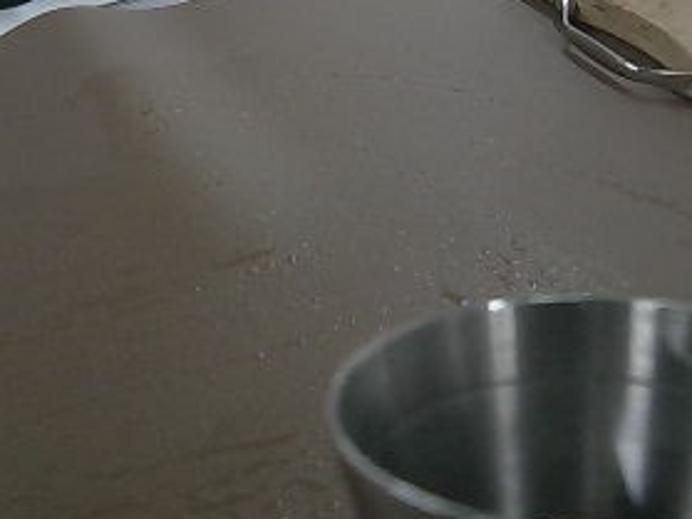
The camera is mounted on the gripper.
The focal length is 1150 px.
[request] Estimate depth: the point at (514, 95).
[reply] From the viewpoint of this photo, the point at (514, 95) is 18.6 in away.
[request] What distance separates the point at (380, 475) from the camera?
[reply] The distance between the lens and the point at (380, 475) is 6.7 in.
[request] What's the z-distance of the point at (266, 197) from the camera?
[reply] The picture puts the point at (266, 197) at a depth of 17.1 in.
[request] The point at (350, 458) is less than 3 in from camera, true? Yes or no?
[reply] No.
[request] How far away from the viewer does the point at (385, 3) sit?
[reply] From the viewpoint of this photo, the point at (385, 3) is 22.4 in away.
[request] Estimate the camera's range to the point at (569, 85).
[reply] The depth of the point at (569, 85) is 18.7 in.
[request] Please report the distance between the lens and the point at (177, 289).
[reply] The point at (177, 289) sits 15.5 in from the camera.
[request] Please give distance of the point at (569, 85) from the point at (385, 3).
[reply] A straight line from the point at (569, 85) to the point at (385, 3) would be 5.2 in long.
